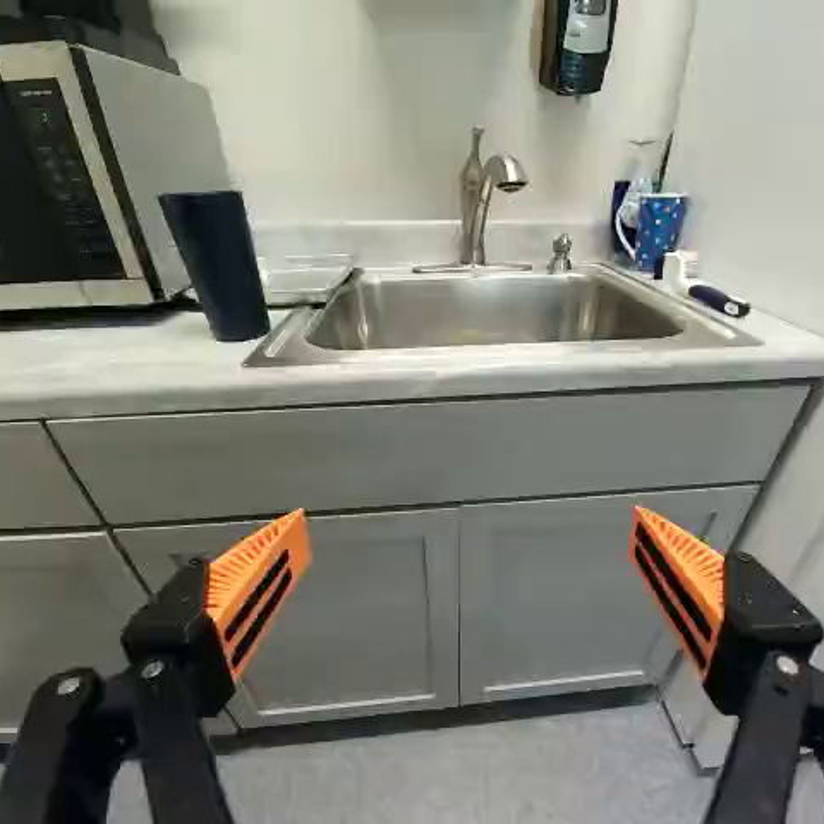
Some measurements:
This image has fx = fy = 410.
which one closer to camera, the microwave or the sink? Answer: the microwave
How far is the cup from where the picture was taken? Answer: roughly 492 mm
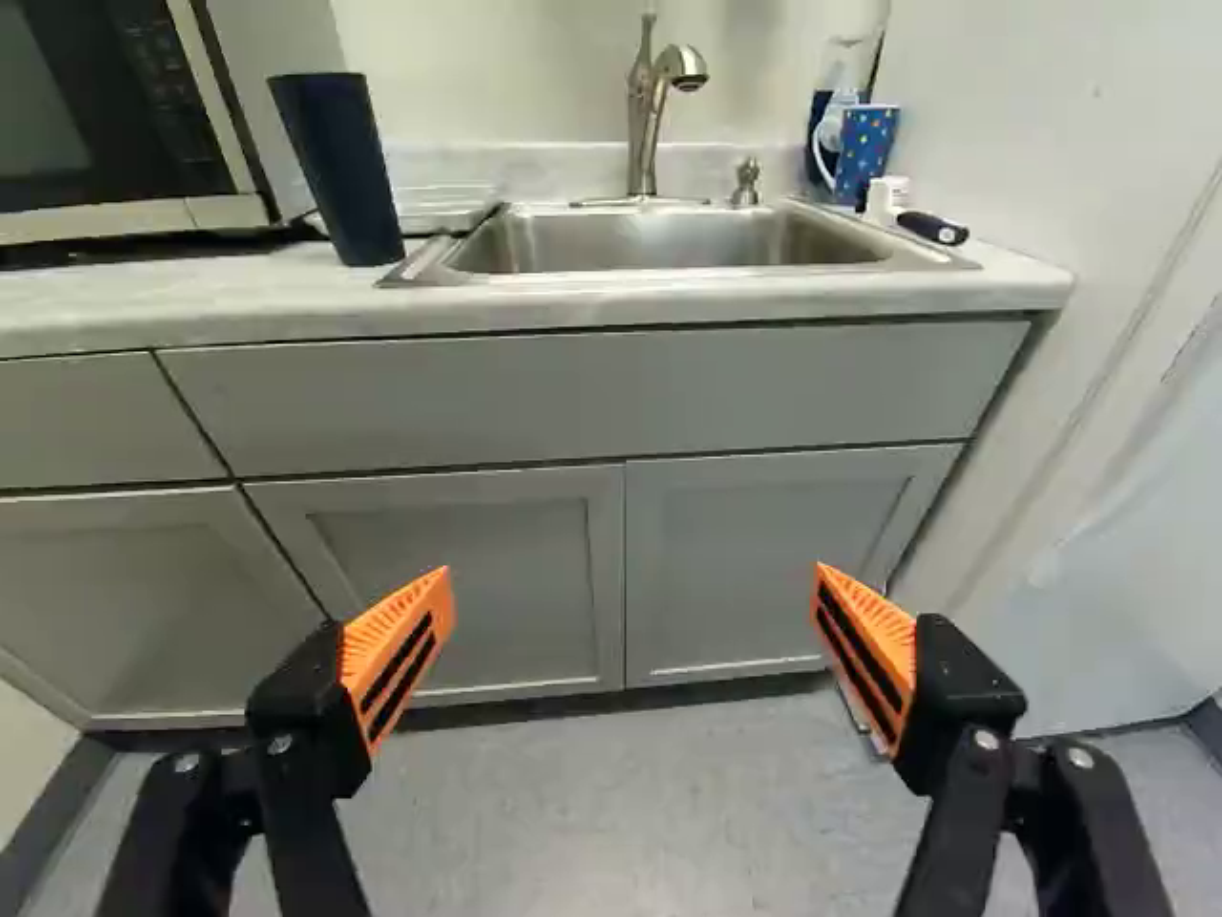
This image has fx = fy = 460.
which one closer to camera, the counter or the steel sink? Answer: the counter
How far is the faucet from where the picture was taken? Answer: roughly 706 mm
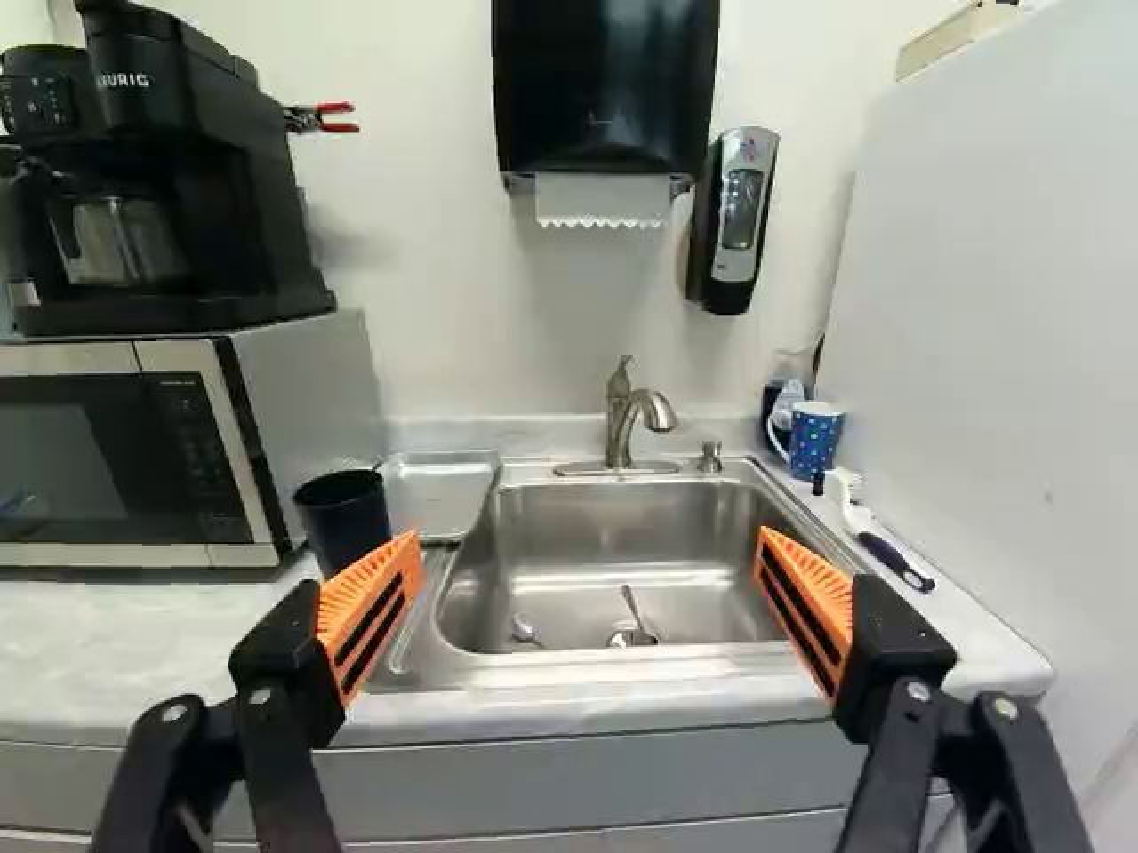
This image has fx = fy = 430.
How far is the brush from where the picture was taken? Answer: roughly 624 mm
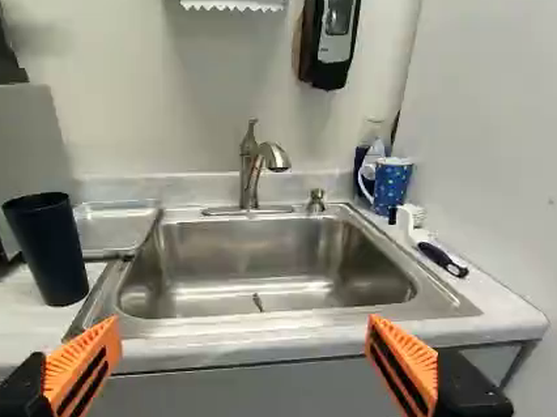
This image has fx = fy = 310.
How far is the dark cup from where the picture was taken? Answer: roughly 474 mm
